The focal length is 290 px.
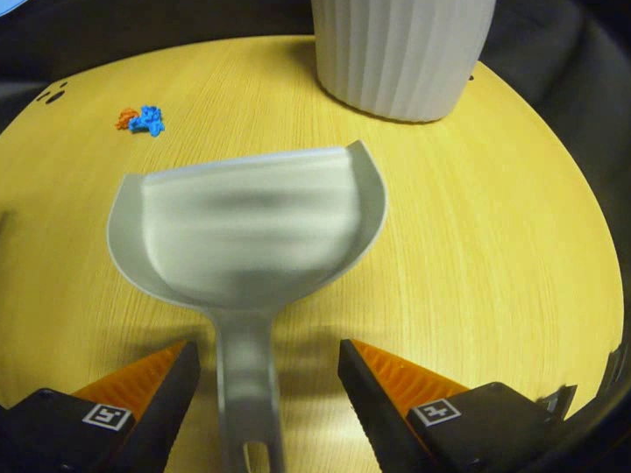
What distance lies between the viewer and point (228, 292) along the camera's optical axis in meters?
0.172

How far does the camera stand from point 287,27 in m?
0.401

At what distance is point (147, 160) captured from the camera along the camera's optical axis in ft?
0.774

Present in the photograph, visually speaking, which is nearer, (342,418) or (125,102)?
(342,418)

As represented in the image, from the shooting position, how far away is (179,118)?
271 millimetres

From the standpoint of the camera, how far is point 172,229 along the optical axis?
19.2 centimetres

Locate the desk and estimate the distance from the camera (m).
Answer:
[491, 255], 0.195 m

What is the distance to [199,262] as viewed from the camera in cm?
18.2

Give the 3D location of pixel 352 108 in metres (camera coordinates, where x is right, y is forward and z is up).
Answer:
(0.047, 0.278, 0.158)

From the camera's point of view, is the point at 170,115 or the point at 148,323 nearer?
the point at 148,323

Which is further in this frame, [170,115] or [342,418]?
[170,115]

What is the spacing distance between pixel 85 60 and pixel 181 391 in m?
0.792

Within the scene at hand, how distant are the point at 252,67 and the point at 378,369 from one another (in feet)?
1.428

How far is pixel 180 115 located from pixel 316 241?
24.3 centimetres

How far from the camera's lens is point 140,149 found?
9.65 inches

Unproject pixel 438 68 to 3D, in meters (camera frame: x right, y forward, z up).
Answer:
(0.118, 0.189, 0.163)

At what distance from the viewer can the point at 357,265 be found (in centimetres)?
18.7

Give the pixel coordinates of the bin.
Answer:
(400, 28)

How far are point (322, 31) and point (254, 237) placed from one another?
0.239 metres
